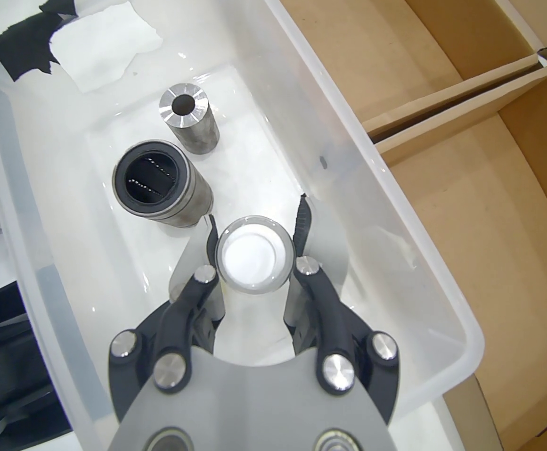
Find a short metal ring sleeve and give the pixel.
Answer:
(255, 253)

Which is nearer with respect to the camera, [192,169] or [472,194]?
[192,169]

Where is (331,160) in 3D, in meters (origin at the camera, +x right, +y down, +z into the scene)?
(0.037, -0.043, 0.147)

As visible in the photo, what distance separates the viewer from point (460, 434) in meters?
0.19

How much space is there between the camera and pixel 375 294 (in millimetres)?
198

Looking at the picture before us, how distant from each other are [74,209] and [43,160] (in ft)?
0.17

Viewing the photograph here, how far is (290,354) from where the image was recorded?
0.20 meters

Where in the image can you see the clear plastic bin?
(385, 174)

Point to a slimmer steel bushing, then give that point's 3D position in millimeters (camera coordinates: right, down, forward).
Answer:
(188, 117), at (-65, -81, 161)

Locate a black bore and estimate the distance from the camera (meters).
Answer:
(158, 184), 0.179 meters

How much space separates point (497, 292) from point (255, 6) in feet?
1.02

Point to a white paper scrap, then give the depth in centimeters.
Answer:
[106,57], 15.7 centimeters

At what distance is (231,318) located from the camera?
19.8cm

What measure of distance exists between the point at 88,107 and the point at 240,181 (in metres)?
0.15

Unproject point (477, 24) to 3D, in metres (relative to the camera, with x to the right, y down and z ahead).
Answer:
(0.196, -0.191, 0.187)

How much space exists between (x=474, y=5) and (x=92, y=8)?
32.2 cm

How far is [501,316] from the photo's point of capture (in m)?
0.20

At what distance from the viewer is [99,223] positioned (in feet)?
0.65

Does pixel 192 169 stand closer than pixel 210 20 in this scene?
Yes

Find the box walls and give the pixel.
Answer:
(442, 132)

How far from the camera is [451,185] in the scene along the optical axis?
213 millimetres

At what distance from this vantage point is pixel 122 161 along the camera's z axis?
5.45 inches

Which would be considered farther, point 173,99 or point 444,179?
point 444,179
